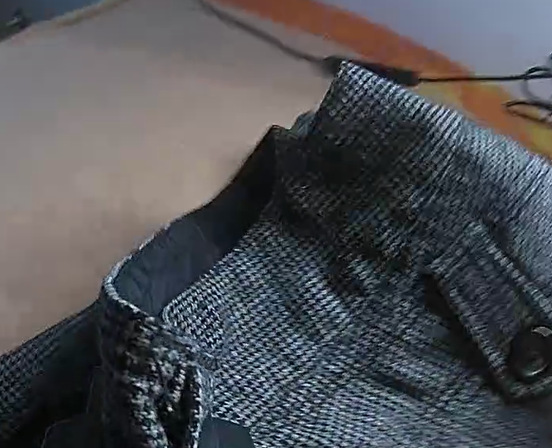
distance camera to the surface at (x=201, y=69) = 0.260 meters.
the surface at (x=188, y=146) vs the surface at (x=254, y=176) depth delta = 0.039 meters.
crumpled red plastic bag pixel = No crumpled red plastic bag in view.
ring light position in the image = Can't see any ring light.
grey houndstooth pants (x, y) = (x=371, y=305)
